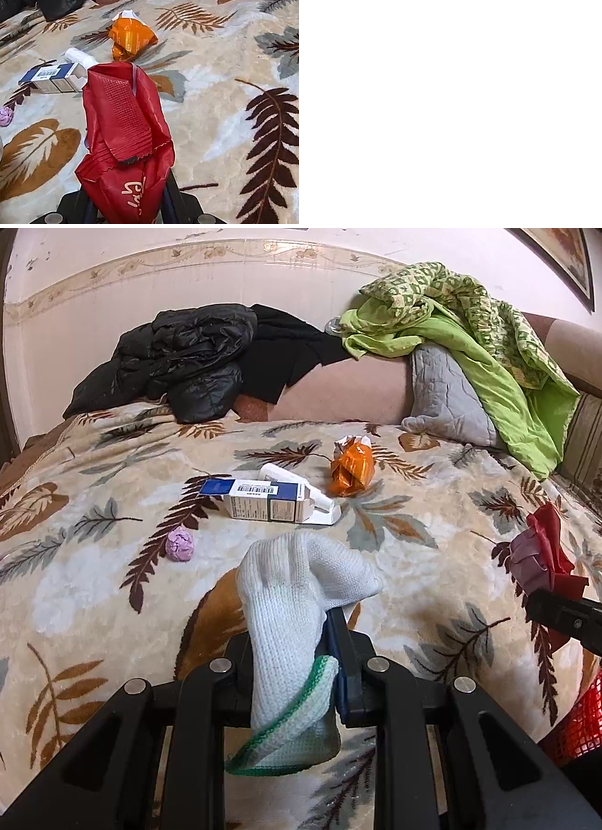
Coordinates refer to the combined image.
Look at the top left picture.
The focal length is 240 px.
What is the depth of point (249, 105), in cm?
22.2
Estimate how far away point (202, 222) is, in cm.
7.4
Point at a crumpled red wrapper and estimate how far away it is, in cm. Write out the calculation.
Location: (127, 146)
Opposite edges: (87, 149), (174, 157)
Size in pixels = √((174 - 87)² + (157 - 149)²) = 87 px
True size ≈ 4.1 cm
Depth = focal length × true size / size in pixels = 240 × 4.1 / 87 = 11.3 cm
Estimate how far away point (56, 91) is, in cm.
34.9
